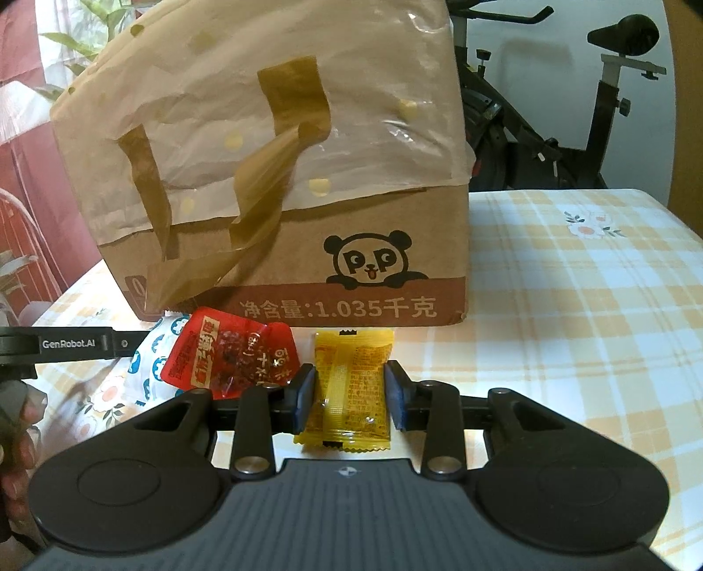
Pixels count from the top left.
[INFO] the surface at 458,276 range from camera: 16.6 centimetres
[INFO] the surface at 103,112 depth value: 14.2 centimetres
[INFO] the surface at 135,222 depth from viewpoint: 19.4 centimetres
[INFO] depth of the surface at 252,212: 16.2 centimetres
[INFO] estimated depth of the surface at 566,98: 84.7 centimetres
